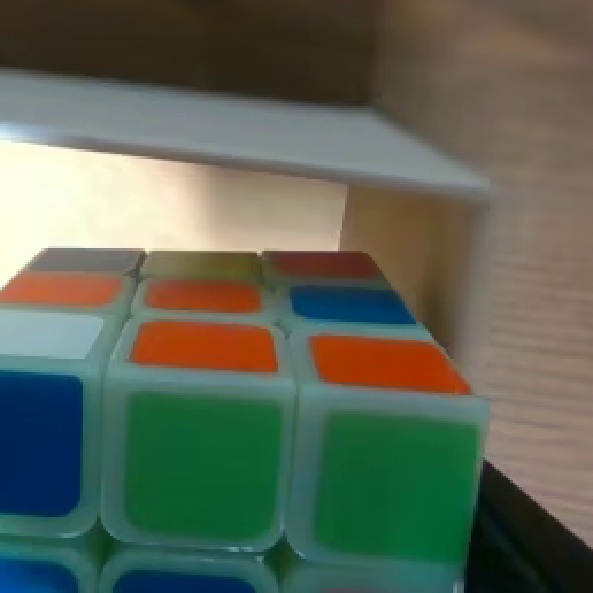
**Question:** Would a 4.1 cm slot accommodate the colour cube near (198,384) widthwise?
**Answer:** Yes

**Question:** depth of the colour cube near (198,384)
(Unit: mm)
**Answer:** 72 mm

